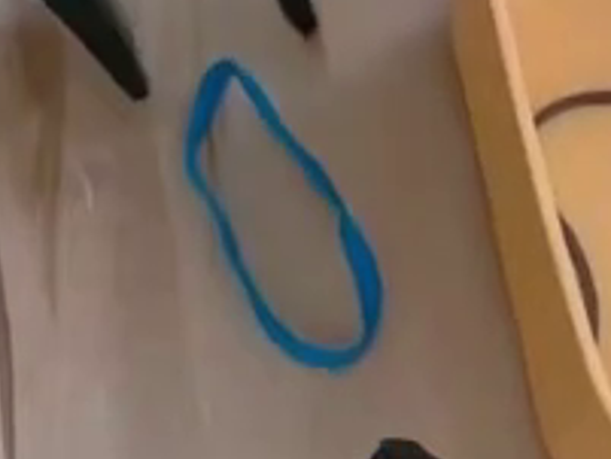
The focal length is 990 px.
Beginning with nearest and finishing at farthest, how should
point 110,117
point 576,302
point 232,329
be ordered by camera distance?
point 576,302
point 232,329
point 110,117

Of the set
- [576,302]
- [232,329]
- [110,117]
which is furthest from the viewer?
[110,117]

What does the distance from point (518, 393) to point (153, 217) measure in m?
0.09

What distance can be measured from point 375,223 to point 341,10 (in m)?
0.06

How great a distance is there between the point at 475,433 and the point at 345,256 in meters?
0.05

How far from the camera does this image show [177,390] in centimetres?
21.3

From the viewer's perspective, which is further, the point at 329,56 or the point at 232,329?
the point at 329,56

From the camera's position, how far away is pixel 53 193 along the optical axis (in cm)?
23.2

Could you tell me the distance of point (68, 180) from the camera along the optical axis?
0.768ft

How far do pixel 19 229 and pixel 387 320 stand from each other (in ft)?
0.28

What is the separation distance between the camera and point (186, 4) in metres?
0.26

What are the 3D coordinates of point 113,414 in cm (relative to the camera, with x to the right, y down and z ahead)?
(-4.1, 4.0, 21.0)

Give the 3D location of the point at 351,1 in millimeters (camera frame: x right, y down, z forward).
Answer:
(9, -56, 259)

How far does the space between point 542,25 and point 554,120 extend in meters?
0.03

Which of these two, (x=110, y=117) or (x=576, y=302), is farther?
(x=110, y=117)

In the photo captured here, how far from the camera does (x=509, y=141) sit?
0.623 ft

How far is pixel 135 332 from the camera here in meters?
0.22

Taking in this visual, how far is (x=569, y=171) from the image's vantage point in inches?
9.35

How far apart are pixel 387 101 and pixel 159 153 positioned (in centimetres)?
5.5

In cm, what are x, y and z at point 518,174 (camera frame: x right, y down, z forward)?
(3.6, -0.9, 18.8)

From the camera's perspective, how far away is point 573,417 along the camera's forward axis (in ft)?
0.59

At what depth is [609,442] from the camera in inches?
6.41

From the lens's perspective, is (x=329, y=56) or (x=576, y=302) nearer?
(x=576, y=302)
